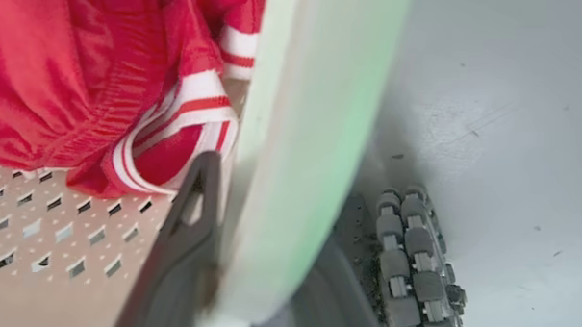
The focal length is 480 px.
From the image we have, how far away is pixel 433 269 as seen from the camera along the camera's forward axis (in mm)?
335

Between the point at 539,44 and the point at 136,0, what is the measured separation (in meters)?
0.330

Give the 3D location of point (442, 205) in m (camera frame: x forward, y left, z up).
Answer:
(0.471, -0.141, -0.038)

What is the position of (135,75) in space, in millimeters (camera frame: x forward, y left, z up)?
(158, 54, 30)

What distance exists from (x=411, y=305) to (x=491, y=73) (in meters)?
0.197

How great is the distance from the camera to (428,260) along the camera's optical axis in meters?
0.338

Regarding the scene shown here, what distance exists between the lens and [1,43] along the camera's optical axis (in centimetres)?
14.4

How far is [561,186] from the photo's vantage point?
44.3cm

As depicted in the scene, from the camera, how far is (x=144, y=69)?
15.9 centimetres

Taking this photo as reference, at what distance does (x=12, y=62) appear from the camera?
0.146m

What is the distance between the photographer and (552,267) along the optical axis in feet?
1.620

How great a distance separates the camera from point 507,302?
1.729ft

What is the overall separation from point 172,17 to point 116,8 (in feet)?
0.065

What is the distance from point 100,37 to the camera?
0.488ft

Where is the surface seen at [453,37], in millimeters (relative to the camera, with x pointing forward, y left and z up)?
(386, -127, 100)

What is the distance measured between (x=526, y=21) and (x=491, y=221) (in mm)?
191
